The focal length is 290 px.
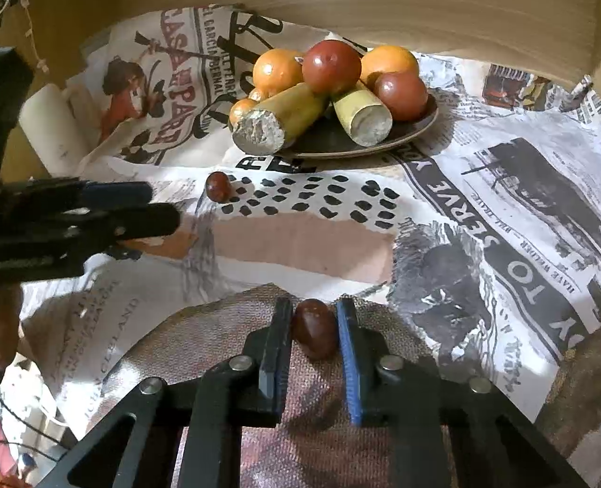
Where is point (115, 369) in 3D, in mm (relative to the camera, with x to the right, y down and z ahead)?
(-97, 66, 119)

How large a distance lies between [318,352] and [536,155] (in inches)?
9.49

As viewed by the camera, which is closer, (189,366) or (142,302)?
(189,366)

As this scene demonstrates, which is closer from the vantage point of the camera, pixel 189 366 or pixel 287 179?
pixel 189 366

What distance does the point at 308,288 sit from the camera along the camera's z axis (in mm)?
141

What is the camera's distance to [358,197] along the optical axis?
0.590 ft

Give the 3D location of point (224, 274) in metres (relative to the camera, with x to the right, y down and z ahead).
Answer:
(-0.042, 0.017, 0.155)

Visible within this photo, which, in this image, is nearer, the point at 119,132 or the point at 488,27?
the point at 488,27

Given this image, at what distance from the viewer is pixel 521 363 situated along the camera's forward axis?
0.086m

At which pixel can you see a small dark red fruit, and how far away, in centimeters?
(217, 185), 19.7 centimeters

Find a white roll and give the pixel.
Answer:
(53, 123)

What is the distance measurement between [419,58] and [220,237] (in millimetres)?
339

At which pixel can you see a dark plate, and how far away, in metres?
(419, 128), 0.203 metres

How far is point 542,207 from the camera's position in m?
0.148

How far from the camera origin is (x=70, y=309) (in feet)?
0.489

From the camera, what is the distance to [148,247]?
0.180 m

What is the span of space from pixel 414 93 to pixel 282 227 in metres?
0.154

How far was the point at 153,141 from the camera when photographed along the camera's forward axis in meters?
0.302

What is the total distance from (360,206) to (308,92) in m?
0.112

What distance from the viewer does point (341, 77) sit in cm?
19.5
